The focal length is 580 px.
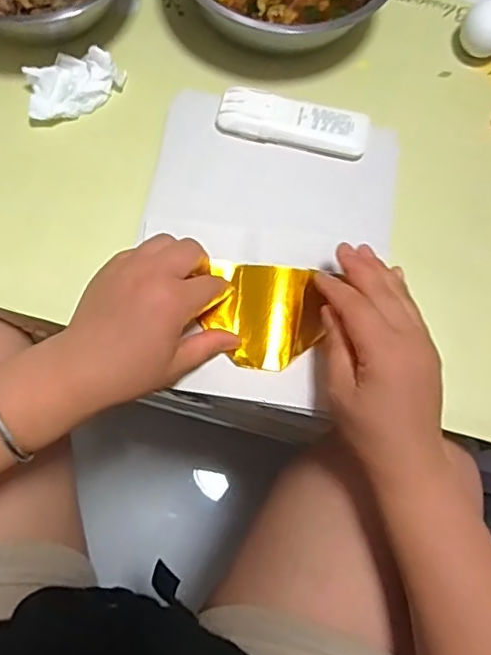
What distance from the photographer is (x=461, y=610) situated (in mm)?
351

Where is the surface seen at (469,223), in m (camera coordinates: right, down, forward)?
(0.189, -0.089, 0.501)

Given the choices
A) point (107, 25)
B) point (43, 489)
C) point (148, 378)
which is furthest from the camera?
point (107, 25)

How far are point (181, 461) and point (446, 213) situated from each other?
1.829 ft

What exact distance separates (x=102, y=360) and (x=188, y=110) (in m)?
0.245

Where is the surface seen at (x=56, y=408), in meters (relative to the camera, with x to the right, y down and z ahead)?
(-0.114, 0.048, 0.350)

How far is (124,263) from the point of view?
1.241ft

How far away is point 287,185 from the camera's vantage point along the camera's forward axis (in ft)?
1.542

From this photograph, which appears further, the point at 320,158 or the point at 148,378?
the point at 320,158

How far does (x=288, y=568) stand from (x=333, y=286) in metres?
0.206

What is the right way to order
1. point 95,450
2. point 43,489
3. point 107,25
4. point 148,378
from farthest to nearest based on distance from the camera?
point 95,450 → point 107,25 → point 43,489 → point 148,378

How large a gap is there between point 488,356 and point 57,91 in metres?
0.420

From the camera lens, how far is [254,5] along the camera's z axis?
20.16 inches

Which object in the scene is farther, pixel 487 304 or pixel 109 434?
pixel 109 434

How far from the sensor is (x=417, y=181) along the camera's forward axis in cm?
50.9

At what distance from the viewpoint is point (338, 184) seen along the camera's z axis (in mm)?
476

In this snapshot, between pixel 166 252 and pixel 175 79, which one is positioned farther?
pixel 175 79

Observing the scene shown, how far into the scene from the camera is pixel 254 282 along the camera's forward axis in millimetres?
451

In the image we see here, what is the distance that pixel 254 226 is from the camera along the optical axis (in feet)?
1.499

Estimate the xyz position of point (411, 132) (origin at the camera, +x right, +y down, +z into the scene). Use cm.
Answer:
(14.9, -17.6, 51.9)

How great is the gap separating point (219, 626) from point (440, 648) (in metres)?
0.176

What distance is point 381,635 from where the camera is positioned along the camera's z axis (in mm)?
412

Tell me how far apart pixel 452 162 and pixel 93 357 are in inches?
14.06
